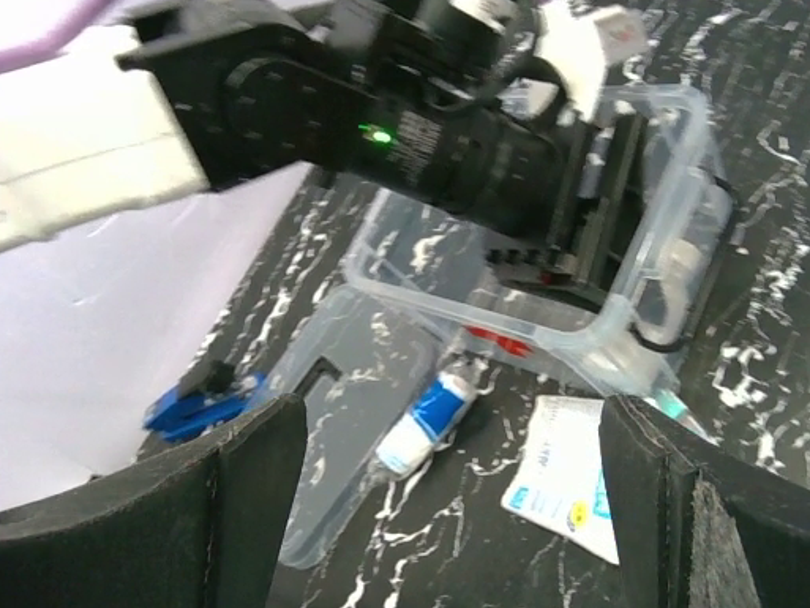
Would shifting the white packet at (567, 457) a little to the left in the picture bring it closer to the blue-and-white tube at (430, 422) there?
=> yes
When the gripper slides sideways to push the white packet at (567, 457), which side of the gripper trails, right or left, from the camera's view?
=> left
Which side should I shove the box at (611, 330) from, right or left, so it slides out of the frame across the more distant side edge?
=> right
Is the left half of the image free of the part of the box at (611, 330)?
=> yes
